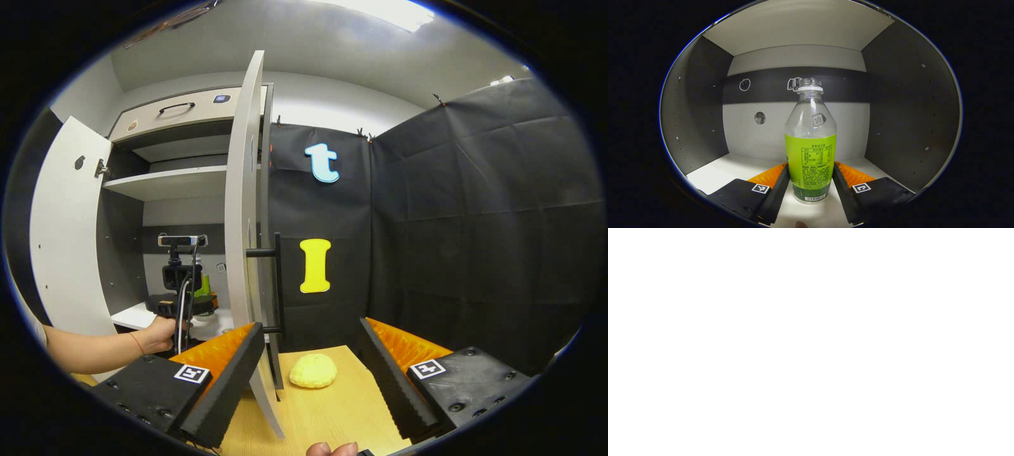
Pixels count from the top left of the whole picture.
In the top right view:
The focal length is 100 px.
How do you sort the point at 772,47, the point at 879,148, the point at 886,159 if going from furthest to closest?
the point at 772,47, the point at 879,148, the point at 886,159

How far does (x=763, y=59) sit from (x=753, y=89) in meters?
0.123

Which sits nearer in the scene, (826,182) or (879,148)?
(826,182)

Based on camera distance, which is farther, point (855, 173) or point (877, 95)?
point (877, 95)

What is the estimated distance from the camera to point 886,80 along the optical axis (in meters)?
0.188

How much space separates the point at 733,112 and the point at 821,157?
320mm

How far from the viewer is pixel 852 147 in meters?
0.289

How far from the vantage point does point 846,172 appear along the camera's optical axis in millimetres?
104

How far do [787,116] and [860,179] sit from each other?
0.796 ft

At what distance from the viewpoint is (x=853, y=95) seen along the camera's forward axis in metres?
0.282

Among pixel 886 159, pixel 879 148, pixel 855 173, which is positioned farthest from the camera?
pixel 879 148

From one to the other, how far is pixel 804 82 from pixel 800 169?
0.117 meters

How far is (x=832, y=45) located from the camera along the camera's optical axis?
27.4 centimetres

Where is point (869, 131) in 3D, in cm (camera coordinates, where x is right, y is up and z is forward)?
(18.9, -5.7, 28.1)

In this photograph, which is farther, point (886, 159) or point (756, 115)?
point (756, 115)

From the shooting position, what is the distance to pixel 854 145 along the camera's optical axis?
11.37 inches

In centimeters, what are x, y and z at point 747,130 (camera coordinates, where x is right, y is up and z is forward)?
(-19.6, -5.4, 27.3)

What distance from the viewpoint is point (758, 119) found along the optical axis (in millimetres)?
273

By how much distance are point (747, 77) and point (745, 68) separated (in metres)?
0.054

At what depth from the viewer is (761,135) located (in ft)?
0.905

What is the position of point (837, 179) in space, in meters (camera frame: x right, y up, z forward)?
(0.033, -0.088, 0.098)

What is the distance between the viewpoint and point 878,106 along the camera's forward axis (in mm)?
236

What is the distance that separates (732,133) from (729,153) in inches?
4.12
